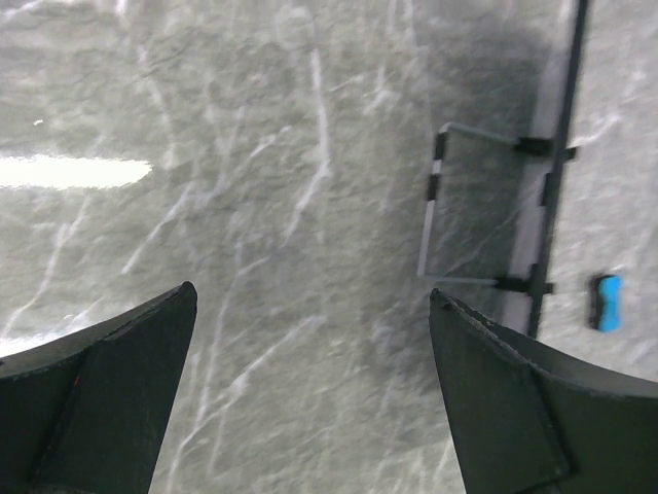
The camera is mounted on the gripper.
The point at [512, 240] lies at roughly 442 mm from the camera.
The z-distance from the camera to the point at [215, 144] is 306 mm.
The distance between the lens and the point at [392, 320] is 393 mm.
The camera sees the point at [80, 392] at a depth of 81 mm.
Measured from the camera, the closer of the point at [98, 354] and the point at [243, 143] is the point at [98, 354].
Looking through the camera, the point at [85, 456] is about 83 mm away.
